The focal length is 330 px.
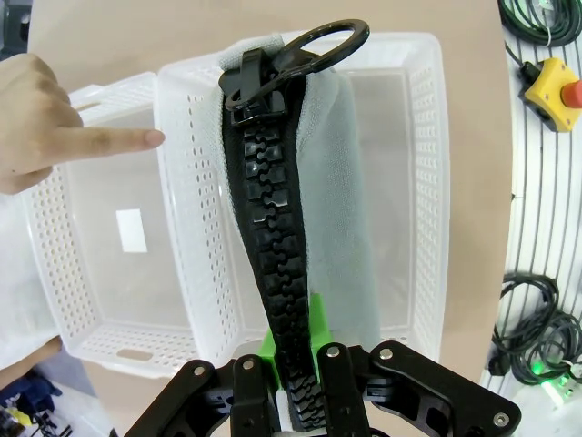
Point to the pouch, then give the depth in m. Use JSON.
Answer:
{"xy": [346, 218], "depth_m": 0.164}

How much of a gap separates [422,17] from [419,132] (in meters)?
0.116

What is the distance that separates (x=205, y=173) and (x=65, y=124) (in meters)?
0.145

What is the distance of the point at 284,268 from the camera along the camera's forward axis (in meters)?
0.112

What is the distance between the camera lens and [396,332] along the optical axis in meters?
0.324

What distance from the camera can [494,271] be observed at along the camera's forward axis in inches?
11.78

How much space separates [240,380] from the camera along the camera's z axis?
9.8 centimetres

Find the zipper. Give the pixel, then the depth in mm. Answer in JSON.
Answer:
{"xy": [276, 247], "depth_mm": 110}

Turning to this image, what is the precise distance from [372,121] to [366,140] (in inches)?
0.73

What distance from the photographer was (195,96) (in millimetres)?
275

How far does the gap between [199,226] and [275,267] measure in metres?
0.196

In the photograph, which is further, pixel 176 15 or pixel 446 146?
pixel 176 15

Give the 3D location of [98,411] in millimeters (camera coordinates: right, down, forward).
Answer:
(-1432, 1381, 1859)

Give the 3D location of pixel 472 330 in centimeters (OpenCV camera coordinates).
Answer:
(20.1, 12.0, 31.9)

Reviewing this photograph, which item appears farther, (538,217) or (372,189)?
(538,217)

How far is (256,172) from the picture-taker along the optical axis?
0.106 meters

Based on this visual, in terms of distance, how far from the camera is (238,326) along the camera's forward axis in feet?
1.153

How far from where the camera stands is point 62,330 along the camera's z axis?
1.061 ft

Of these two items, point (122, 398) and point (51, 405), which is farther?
point (51, 405)
